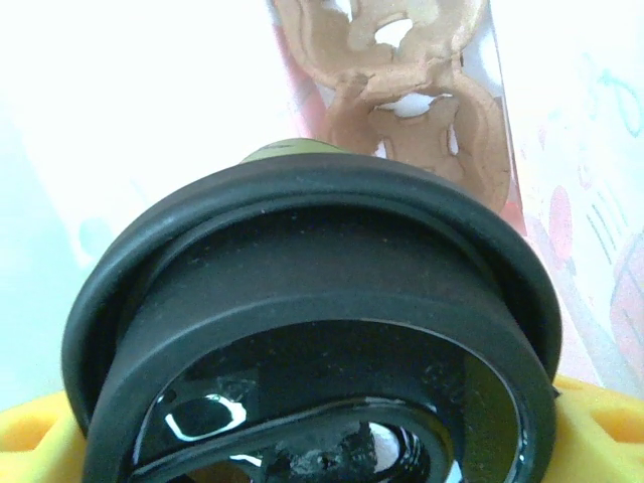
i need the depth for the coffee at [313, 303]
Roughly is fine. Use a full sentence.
The depth of the coffee at [313, 303] is 2 in.

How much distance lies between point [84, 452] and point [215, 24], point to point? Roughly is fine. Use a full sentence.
A string stretched from point [84, 452] to point [215, 24] would measure 10 in.

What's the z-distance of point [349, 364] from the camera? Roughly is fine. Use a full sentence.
Looking through the camera, point [349, 364] is about 2 in away.

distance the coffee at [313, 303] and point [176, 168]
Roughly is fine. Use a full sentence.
The segment joining the coffee at [313, 303] and point [176, 168] has a length of 10 in.

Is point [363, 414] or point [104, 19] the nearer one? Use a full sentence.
Looking at point [363, 414] and point [104, 19], the camera sits closer to point [363, 414].

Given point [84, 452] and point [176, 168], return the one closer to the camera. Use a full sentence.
For point [84, 452] versus point [176, 168], closer to the camera is point [84, 452].

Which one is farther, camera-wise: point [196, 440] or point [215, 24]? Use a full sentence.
Seen from the camera, of point [196, 440] and point [215, 24] the further one is point [215, 24].

